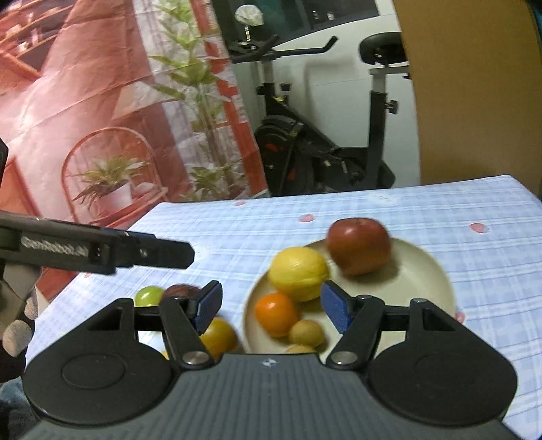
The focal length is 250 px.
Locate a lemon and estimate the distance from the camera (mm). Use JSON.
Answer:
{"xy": [298, 272], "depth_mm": 235}

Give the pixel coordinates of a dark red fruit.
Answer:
[179, 291]

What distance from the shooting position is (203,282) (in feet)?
1.167

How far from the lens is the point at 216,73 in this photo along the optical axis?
1.029 meters

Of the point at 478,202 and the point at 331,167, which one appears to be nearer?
the point at 478,202

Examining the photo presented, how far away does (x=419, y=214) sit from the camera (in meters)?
0.330

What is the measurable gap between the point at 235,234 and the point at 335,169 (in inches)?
28.65

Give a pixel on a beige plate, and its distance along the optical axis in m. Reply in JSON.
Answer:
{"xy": [436, 270], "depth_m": 0.214}

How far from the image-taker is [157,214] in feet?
2.130

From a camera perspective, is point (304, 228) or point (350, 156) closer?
point (304, 228)

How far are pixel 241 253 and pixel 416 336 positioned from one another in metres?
0.336

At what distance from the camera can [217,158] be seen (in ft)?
3.809

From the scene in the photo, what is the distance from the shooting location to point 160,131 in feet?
3.104

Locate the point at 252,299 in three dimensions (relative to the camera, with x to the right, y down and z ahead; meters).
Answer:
(-0.019, 0.073, 0.258)

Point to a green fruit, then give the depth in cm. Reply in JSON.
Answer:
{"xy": [147, 294], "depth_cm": 27.0}

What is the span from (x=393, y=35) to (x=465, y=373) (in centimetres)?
85.5

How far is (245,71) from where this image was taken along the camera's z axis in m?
1.440

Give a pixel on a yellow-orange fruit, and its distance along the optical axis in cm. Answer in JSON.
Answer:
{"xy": [218, 334], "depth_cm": 20.7}

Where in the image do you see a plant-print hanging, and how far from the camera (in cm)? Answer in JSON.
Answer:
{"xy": [101, 118], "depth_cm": 76.4}

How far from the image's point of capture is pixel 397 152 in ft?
3.418

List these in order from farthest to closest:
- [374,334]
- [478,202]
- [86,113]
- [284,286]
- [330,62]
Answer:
[330,62]
[86,113]
[478,202]
[284,286]
[374,334]

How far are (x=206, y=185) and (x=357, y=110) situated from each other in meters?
0.890

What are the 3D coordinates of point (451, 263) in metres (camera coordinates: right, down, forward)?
(0.204, 0.039, 0.236)
